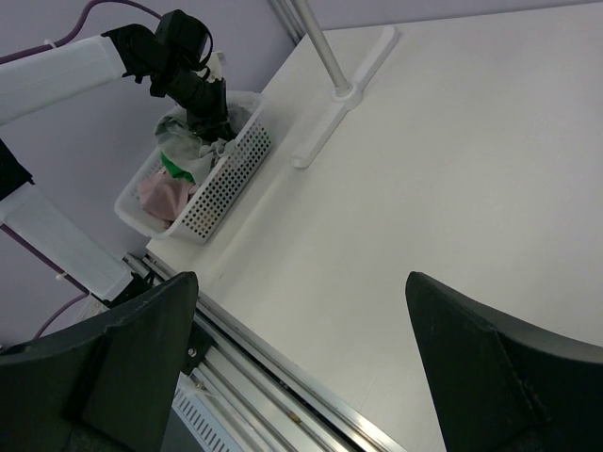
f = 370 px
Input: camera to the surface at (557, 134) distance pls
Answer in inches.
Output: Estimated at 19.2 in.
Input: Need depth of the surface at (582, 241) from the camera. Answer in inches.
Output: That's 16.1 in.
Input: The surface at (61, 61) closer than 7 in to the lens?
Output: No
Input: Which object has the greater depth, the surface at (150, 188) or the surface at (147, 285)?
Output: The surface at (150, 188) is deeper.
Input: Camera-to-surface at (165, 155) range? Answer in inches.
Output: Close to 26.7 in.
